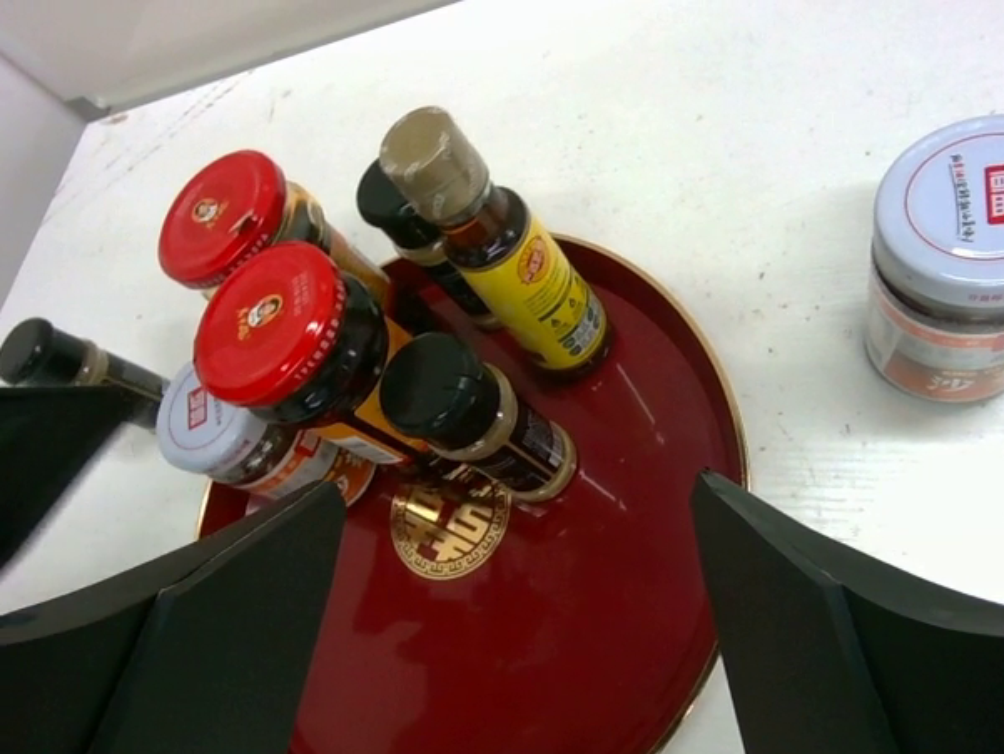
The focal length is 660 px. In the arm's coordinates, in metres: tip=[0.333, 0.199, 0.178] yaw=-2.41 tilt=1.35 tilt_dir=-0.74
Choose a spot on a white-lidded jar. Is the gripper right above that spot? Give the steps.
White-lidded jar: at (971, 234)
Where the gripper would land: (677, 599)
Gap right in the image ~ 0.118 m
Gap up in the image ~ 0.081 m
Image right, in the arm's axes = (cos(yaw), sin(yaw)) = (cos(-2.41), sin(-2.41)) = (-0.744, -0.668)
Image up, in the arm's axes = (-sin(yaw), cos(yaw)) = (0.668, -0.744)
Move = gap right * image right + gap up * image up = 0.118 * (-0.744, -0.668) + 0.081 * (0.668, -0.744) = (-0.034, -0.139) m
Target = tip + move = (0.333, 0.199) + (-0.034, -0.139) = (0.299, 0.060) m
Distance to move = sqrt((-0.034)**2 + (-0.139)**2) = 0.143 m
Lined up (within 0.02 m)? 0.143 >= 0.02, so no
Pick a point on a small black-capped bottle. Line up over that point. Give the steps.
Small black-capped bottle: at (443, 397)
Where the gripper would land: (677, 599)
Gap right in the image ~ -0.050 m
Gap up in the image ~ 0.056 m
Image right, in the arm's axes = (cos(yaw), sin(yaw)) = (cos(-2.41), sin(-2.41)) = (-0.744, -0.668)
Image up, in the arm's axes = (-sin(yaw), cos(yaw)) = (0.668, -0.744)
Move = gap right * image right + gap up * image up = -0.050 * (-0.744, -0.668) + 0.056 * (0.668, -0.744) = (0.075, -0.008) m
Target = tip + move = (0.333, 0.199) + (0.075, -0.008) = (0.408, 0.191) m
Distance to move = sqrt(0.075**2 + (-0.008)**2) = 0.075 m
Lined up to begin with (within 0.02 m)? 0.075 >= 0.02, so no
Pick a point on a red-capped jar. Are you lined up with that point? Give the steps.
Red-capped jar: at (294, 343)
Where the gripper would land: (677, 599)
Gap right in the image ~ -0.091 m
Gap up in the image ~ 0.071 m
Image right, in the arm's axes = (cos(yaw), sin(yaw)) = (cos(-2.41), sin(-2.41)) = (-0.744, -0.668)
Image up, in the arm's axes = (-sin(yaw), cos(yaw)) = (0.668, -0.744)
Move = gap right * image right + gap up * image up = -0.091 * (-0.744, -0.668) + 0.071 * (0.668, -0.744) = (0.115, 0.008) m
Target = tip + move = (0.333, 0.199) + (0.115, 0.008) = (0.448, 0.207) m
Distance to move = sqrt(0.115**2 + 0.008**2) = 0.115 m
Lined up (within 0.02 m)? 0.115 >= 0.02, so no
